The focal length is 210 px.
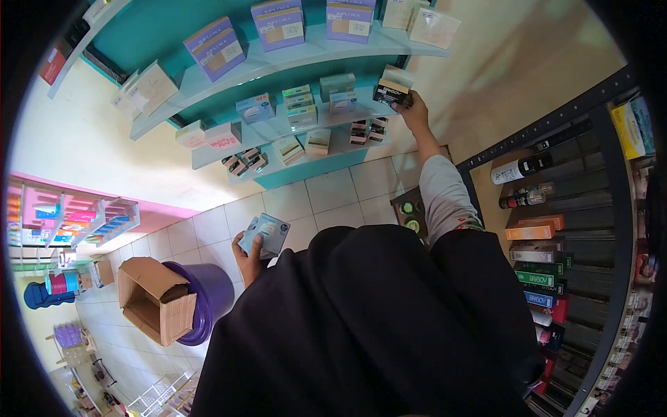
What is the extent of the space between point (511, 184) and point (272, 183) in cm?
125.4

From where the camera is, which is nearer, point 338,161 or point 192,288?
point 192,288

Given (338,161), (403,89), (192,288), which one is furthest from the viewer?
(338,161)

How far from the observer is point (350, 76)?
41.9cm

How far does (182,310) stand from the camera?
748 millimetres

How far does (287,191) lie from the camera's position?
136.5cm

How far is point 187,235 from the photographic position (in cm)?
130.1

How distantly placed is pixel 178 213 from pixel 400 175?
63.94 inches

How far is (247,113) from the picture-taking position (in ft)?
1.422

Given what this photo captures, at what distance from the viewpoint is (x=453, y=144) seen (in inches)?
49.92

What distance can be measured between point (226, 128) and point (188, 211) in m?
1.226

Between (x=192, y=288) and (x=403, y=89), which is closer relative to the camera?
(x=403, y=89)

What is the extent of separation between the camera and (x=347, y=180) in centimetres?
137.0

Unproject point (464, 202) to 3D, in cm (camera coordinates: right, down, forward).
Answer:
(22.6, -2.3, 32.4)

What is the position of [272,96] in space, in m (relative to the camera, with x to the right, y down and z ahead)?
(-0.162, -0.310, 0.477)

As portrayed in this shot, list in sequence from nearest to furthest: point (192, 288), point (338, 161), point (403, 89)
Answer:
point (403, 89) → point (192, 288) → point (338, 161)

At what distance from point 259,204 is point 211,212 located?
0.388 metres

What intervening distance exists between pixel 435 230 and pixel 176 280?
107.5 cm

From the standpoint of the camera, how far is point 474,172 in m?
0.502

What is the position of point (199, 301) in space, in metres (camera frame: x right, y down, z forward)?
(-0.687, 0.434, 0.858)

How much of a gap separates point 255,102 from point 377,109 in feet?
1.014

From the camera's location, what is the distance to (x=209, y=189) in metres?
1.000
